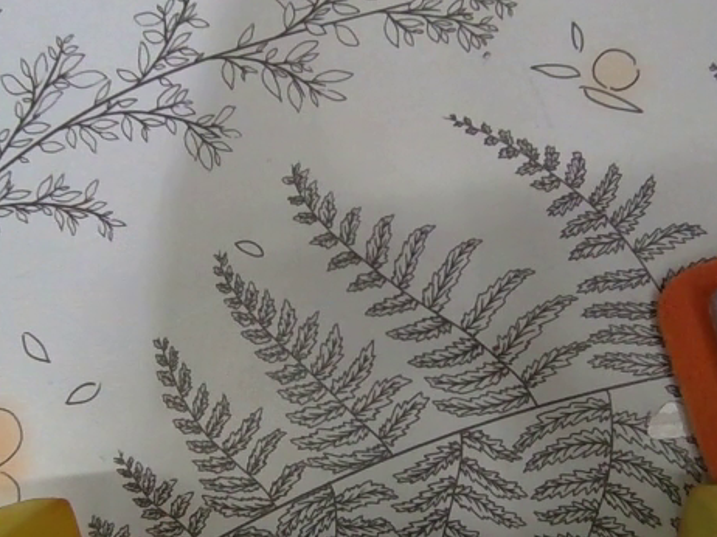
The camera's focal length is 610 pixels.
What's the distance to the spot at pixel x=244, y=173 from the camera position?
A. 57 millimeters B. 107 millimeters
B.
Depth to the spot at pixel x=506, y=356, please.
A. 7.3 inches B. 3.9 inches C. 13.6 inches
B.
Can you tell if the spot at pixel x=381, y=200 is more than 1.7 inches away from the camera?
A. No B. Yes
B.
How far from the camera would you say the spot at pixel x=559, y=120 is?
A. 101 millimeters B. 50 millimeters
A.
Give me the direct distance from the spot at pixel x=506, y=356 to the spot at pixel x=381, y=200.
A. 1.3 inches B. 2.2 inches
A.
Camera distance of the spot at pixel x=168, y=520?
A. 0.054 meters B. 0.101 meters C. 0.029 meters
B.
